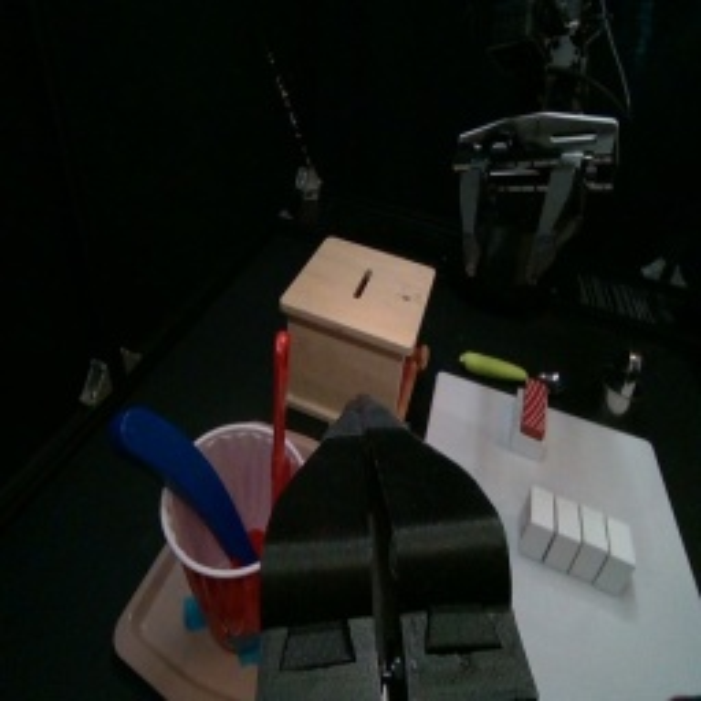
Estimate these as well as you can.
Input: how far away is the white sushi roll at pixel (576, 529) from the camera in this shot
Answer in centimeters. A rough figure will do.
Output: 39
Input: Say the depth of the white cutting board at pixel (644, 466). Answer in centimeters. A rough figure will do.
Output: 51
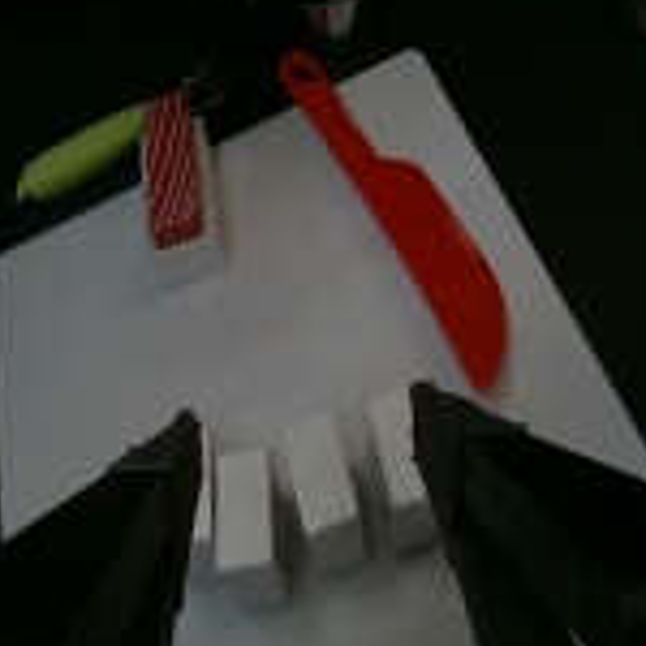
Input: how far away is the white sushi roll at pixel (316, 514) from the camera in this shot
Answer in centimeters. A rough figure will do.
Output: 25
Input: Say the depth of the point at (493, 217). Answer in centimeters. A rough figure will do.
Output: 35
